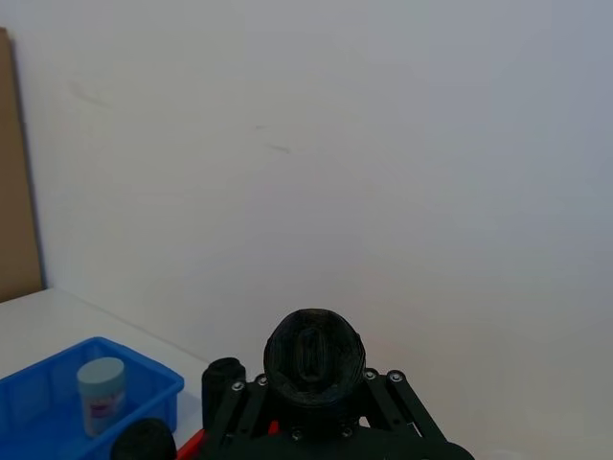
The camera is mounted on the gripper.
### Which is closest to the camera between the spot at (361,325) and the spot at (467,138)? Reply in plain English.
The spot at (467,138) is closest.

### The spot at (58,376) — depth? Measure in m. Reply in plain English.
Depth: 0.480 m.

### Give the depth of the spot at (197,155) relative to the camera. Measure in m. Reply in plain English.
The spot at (197,155) sits about 0.520 m away.

